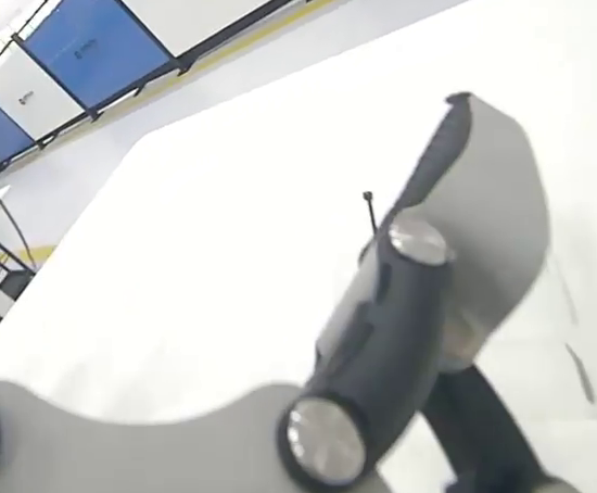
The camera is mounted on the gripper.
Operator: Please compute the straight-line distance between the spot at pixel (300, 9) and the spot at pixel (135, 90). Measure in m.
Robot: 1.377 m
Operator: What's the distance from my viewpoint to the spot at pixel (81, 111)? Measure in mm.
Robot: 3391 mm
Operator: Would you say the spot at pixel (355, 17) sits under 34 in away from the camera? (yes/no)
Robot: no
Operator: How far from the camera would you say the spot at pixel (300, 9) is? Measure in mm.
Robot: 2380 mm
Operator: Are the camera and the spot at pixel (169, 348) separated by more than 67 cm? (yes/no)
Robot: no
